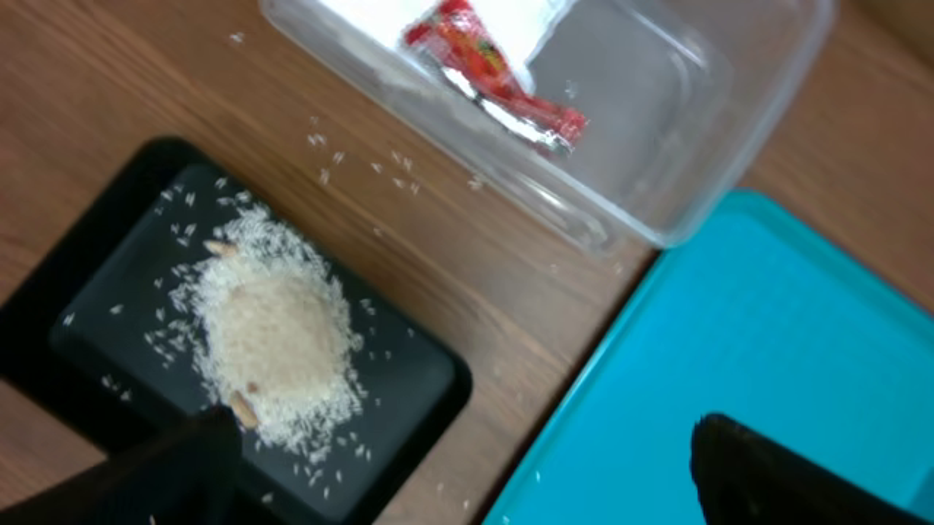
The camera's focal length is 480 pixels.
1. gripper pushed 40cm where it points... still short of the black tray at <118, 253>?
Nope
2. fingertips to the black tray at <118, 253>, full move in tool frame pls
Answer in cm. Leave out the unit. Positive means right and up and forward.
(-25.0, -6.7, 23.2)
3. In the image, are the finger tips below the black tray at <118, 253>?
Yep
